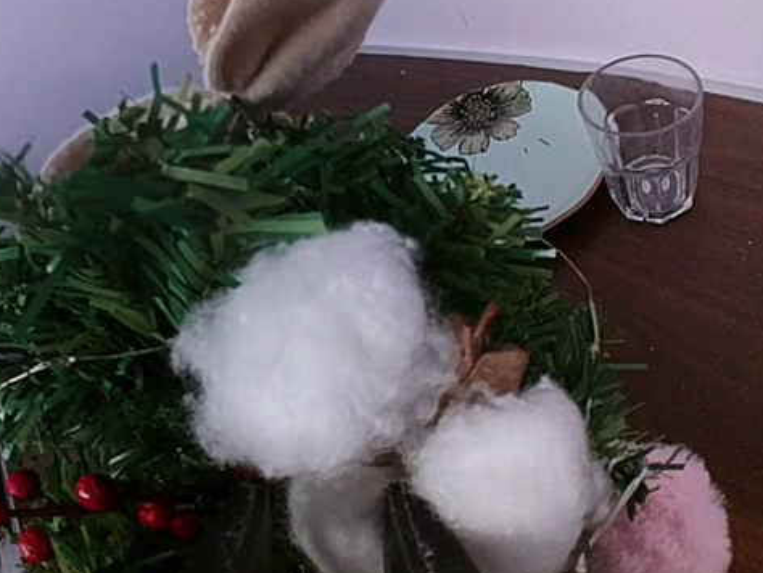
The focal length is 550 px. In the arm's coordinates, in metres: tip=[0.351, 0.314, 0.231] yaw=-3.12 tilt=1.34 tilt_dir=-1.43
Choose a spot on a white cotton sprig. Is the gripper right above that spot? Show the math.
White cotton sprig: at (311, 343)
Spot straight below the gripper: (327, 511)
Gap right in the image ≈ 0.018 m, ignoring height (the point only appears left of the landing spot because of the viewpoint)
Gap up in the image ≈ 0.010 m
Image right, in the arm's axes = (cos(yaw), sin(yaw)) = (cos(-3.12), sin(-3.12)) = (-1.000, -0.022)
Image up, in the arm's axes = (-sin(yaw), cos(yaw)) = (0.022, -1.000)
Move = gap right × image right + gap up × image up = 0.018 × (-1.000, -0.022) + 0.010 × (0.022, -1.000) = (-0.018, -0.010) m
New position = tip + move = (0.351, 0.314) + (-0.018, -0.010) = (0.333, 0.304) m
Distance to move = √((-0.018)² + (-0.010)²) = 0.021 m
Lined up (within 0.02 m)? 0.021 ≥ 0.02, so no
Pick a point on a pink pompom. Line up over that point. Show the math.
Pink pompom: at (665, 546)
Spot straight below the gripper: (327, 511)
Gap right in the image ≈ 0.061 m
Gap up in the image ≈ -0.010 m
Image right, in the arm's axes = (cos(yaw), sin(yaw)) = (cos(-3.12), sin(-3.12)) = (-1.000, -0.022)
Image up, in the arm's axes = (-sin(yaw), cos(yaw)) = (0.022, -1.000)
Move = gap right × image right + gap up × image up = 0.061 × (-1.000, -0.022) + (-0.010) × (0.022, -1.000) = (-0.061, 0.009) m
New position = tip + move = (0.351, 0.314) + (-0.061, 0.009) = (0.290, 0.323) m
Distance to move = √((-0.061)² + 0.009²) = 0.062 m
Already lined up (within 0.02 m)? 0.062 ≥ 0.02, so no
